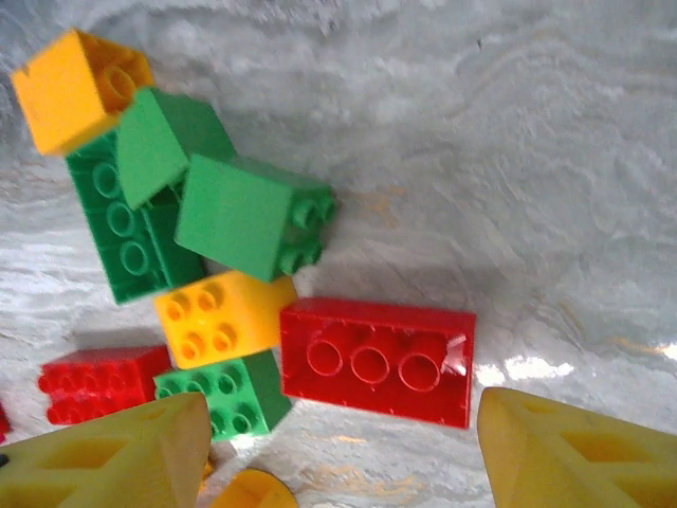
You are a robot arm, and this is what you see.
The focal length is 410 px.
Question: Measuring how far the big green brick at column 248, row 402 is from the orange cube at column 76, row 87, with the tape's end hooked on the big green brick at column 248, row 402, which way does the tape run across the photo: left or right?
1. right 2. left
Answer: 2. left

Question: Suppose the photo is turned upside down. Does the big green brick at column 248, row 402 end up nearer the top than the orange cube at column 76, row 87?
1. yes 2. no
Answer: 1. yes

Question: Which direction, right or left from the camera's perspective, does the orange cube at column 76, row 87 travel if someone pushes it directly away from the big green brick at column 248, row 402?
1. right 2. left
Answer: 2. left

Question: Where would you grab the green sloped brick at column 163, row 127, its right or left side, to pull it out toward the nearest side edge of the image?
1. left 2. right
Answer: 1. left

